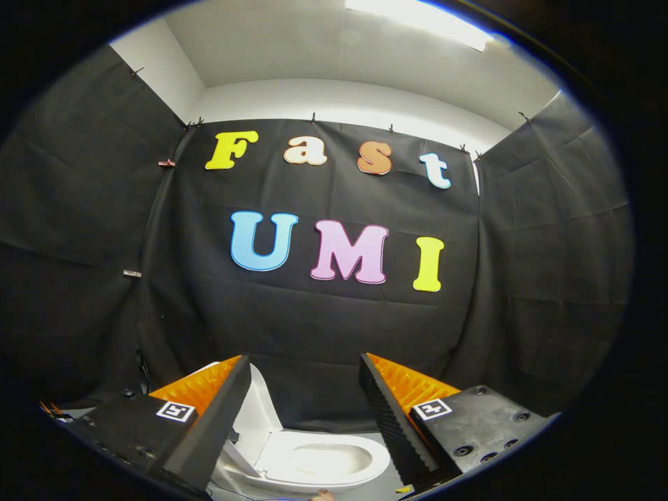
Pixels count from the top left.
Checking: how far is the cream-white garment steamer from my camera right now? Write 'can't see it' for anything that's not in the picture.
can't see it
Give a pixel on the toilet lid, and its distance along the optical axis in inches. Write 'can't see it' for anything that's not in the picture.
(260, 414), 19.7 inches
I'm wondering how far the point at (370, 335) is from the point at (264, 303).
20.3 inches
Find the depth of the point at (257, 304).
37.3 inches
